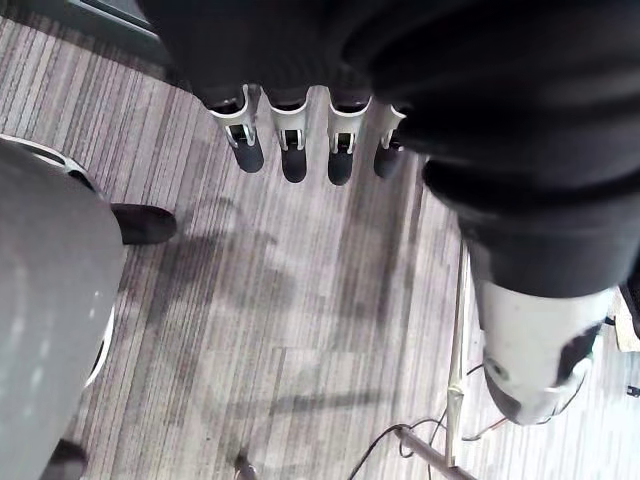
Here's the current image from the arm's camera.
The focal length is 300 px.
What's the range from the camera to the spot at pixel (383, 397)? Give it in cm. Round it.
76
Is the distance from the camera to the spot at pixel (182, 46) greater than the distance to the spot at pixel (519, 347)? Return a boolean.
false
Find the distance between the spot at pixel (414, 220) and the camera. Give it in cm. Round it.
81
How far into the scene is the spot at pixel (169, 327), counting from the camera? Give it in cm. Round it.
55
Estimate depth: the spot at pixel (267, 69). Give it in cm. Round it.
8
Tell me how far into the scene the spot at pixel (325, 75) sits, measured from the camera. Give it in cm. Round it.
8
